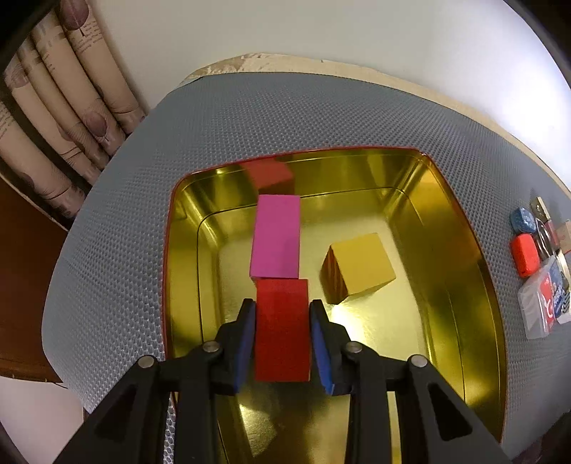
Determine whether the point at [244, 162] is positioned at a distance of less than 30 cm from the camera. Yes.
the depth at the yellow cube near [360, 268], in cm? 11.0 cm.
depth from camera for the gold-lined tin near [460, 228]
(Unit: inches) 4.1 in.
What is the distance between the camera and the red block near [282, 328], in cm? 11.4 cm.
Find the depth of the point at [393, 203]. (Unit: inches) 6.3 in.
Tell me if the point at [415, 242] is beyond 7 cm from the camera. Yes.
